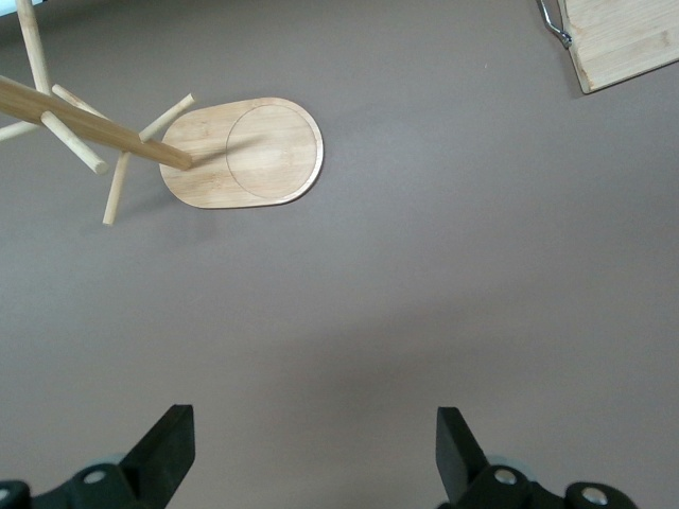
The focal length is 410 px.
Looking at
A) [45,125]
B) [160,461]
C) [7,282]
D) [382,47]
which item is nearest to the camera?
[160,461]

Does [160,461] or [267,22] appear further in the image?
[267,22]

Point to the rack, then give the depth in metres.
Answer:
(159, 150), 0.454 metres

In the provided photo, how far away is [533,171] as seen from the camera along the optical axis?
1.676ft

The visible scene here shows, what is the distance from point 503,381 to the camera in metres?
0.535

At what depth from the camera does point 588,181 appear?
0.507 meters

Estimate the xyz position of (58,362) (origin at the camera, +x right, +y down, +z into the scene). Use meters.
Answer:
(-0.405, 0.147, 0.581)

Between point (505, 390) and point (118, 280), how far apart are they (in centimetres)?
54.3

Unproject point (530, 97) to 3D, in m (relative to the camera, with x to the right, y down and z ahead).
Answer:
(0.232, -0.200, 0.504)

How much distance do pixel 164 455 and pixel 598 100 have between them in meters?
0.582

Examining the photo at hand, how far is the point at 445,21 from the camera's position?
50.4 cm

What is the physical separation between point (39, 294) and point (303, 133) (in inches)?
17.16

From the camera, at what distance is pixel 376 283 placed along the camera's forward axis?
53.8 centimetres

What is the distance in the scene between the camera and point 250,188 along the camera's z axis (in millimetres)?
533

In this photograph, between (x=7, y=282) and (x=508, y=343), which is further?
(x=7, y=282)

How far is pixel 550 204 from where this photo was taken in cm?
51.3

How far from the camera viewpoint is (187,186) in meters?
0.540

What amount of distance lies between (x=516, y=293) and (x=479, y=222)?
0.338 ft
